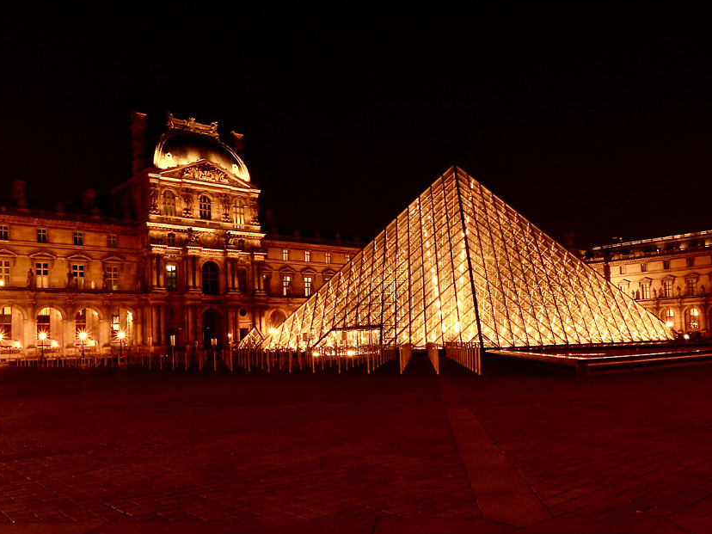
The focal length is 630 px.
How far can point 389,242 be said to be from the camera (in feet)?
86.5

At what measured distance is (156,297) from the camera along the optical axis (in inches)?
1664

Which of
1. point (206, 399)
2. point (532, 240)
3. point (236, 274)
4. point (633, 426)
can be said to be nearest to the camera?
point (633, 426)

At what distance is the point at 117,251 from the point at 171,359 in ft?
49.8

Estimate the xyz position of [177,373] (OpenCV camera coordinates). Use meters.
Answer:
(-5.96, 3.63, 21.03)

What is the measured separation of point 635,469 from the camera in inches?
191

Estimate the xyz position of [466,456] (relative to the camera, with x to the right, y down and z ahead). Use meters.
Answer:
(1.00, 1.71, 5.49)

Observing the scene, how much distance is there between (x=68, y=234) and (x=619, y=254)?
5410cm

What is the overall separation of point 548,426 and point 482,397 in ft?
10.7

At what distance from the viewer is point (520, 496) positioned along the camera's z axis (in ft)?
13.5

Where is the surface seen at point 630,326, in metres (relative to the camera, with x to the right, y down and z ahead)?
(11.79, 2.59, 26.46)

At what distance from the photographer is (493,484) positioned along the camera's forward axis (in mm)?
4459

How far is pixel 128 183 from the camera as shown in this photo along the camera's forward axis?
4683cm

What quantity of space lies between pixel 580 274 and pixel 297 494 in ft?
81.1

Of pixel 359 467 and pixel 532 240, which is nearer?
pixel 359 467

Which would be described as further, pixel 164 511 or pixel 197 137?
pixel 197 137

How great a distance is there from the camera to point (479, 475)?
15.5 feet

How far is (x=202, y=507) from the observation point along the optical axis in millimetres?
4132

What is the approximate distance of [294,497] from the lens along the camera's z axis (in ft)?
14.2

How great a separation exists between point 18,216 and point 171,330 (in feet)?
38.0

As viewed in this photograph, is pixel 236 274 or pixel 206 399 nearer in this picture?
pixel 206 399

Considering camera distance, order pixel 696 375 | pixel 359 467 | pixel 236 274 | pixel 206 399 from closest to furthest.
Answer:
1. pixel 359 467
2. pixel 206 399
3. pixel 696 375
4. pixel 236 274

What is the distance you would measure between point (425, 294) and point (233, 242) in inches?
1055
